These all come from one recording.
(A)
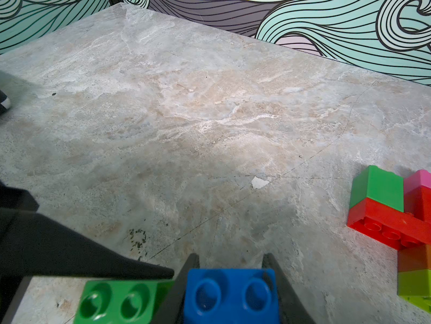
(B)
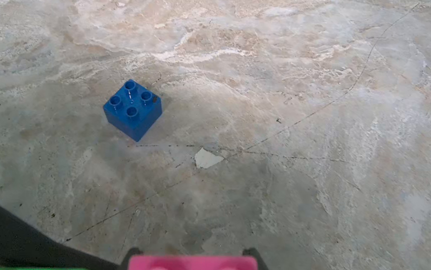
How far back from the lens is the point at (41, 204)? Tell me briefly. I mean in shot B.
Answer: Roughly 18.3 centimeters from the viewpoint.
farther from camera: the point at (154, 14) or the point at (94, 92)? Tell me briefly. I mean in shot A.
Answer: The point at (154, 14) is the more distant one.
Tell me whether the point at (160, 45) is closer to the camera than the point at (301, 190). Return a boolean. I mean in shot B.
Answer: False
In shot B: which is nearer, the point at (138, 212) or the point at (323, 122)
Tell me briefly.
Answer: The nearer one is the point at (138, 212).
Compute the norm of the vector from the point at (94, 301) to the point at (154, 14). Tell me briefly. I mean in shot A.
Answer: Close to 53.7 centimeters.
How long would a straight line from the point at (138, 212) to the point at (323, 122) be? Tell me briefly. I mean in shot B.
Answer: Approximately 16.2 centimeters.
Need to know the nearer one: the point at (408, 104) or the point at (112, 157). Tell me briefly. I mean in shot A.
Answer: It's the point at (112, 157).
